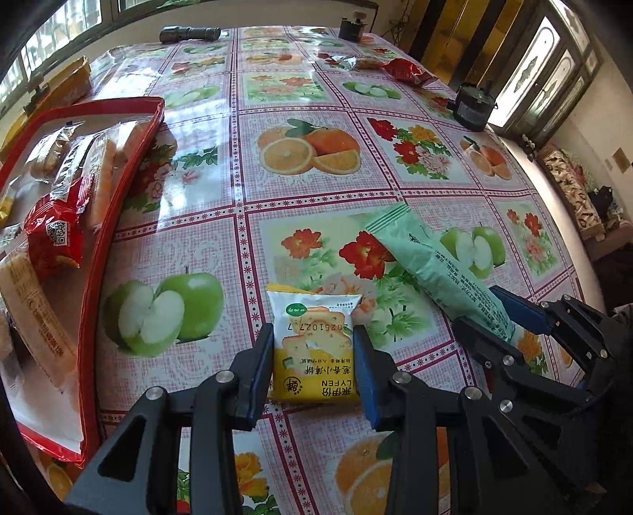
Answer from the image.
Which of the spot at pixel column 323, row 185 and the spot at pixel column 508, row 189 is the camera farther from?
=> The spot at pixel column 508, row 189.
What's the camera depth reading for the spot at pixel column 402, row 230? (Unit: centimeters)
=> 14.3 centimetres.
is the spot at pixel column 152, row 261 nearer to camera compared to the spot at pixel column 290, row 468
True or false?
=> False.
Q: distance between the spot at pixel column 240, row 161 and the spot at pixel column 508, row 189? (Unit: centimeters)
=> 30.1 centimetres.
